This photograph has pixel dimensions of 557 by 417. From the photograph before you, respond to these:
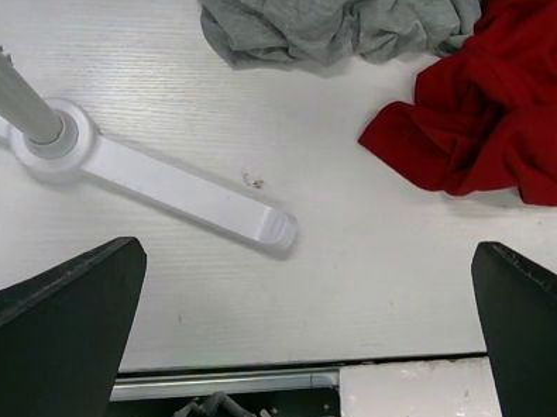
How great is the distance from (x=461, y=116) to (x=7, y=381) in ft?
1.325

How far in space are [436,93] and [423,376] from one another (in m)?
0.230

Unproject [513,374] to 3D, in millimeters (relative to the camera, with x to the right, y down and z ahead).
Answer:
(49, 35, 112)

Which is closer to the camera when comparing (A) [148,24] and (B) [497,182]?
(B) [497,182]

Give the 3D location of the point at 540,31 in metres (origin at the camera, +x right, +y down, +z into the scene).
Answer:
(0.227, -0.153, 0.452)

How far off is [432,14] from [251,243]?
0.238 metres

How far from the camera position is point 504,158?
1.307ft

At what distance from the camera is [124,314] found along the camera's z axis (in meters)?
0.144

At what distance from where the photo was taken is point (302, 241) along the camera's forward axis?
0.440 metres

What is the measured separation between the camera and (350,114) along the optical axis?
1.486 ft

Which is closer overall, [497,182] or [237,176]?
[497,182]

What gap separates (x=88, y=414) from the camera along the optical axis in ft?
0.405

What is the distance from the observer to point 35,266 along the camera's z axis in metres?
0.419

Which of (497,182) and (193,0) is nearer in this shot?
(497,182)

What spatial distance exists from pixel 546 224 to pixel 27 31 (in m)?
0.453

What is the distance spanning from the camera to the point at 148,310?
424mm

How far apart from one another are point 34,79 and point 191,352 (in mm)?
239

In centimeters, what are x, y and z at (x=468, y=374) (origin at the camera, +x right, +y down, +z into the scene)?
(15.6, 13.5, 44.2)

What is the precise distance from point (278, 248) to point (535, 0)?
30.8 centimetres

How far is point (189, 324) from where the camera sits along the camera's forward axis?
1.398 feet

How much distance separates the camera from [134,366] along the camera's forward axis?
0.419 m
